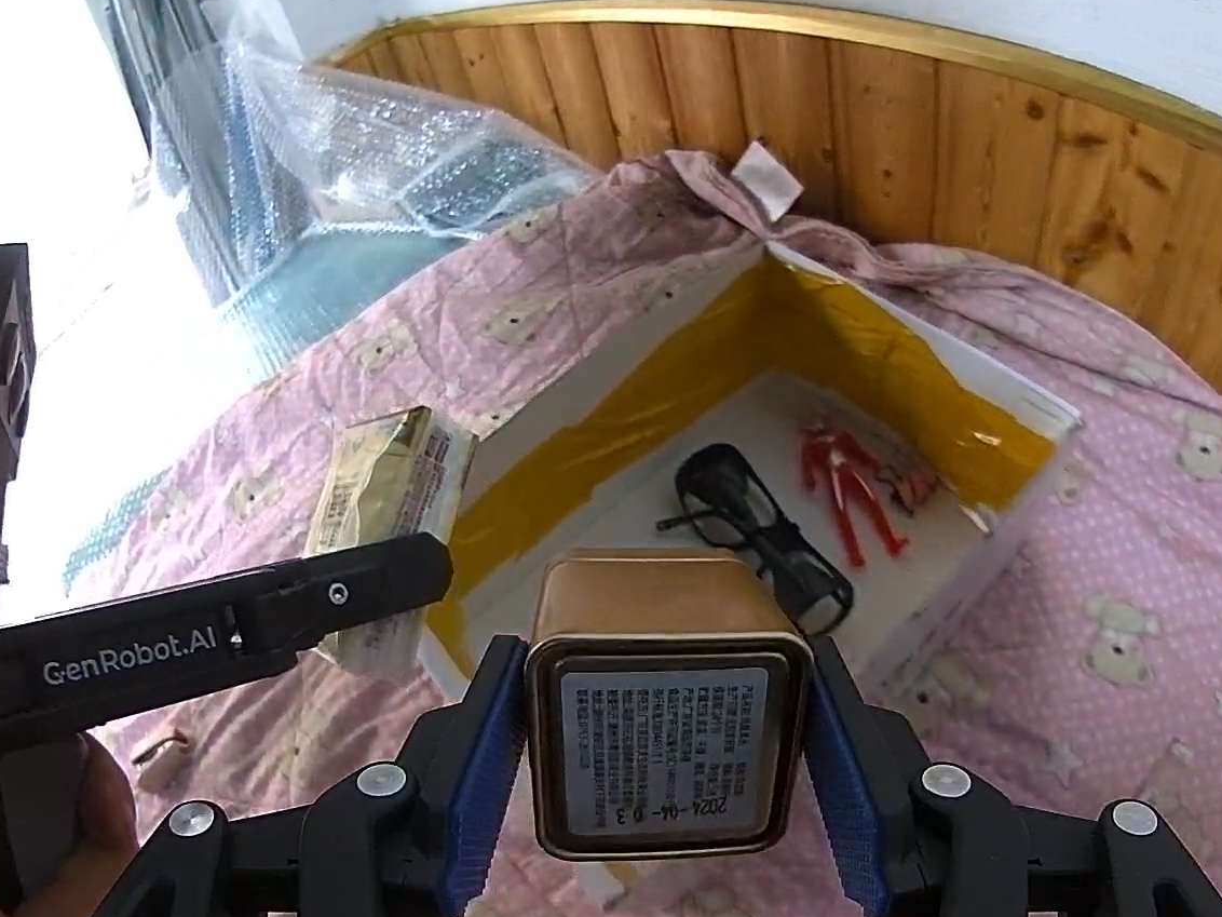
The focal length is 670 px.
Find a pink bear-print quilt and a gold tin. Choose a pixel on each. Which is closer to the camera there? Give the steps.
Pink bear-print quilt: at (1207, 638), depth: about 30.1 cm
Gold tin: at (667, 672), depth: about 9.9 cm
Depths: 9.9 < 30.1
Closer to the camera: gold tin
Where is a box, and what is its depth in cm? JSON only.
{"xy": [746, 355], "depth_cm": 45.6}
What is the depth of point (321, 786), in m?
0.35
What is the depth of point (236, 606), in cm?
10.1
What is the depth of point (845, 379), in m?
0.43
